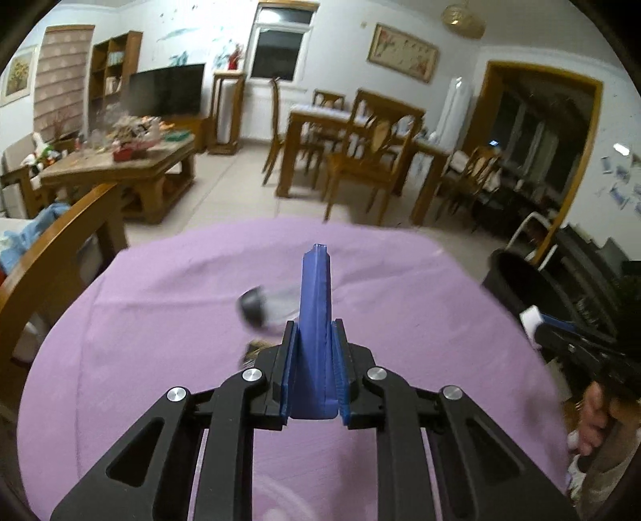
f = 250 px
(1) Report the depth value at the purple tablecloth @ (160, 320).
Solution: From where the picture was taken, the purple tablecloth @ (160, 320) is about 179 millimeters away.
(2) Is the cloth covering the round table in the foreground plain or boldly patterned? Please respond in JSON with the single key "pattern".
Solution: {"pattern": "plain"}
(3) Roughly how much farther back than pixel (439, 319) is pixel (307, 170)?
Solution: Pixel (307, 170) sits deeper in the scene than pixel (439, 319), by 2334 millimeters.
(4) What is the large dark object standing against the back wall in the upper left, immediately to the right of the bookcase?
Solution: It is a flat-screen television.
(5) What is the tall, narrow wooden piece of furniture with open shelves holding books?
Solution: A bookcase
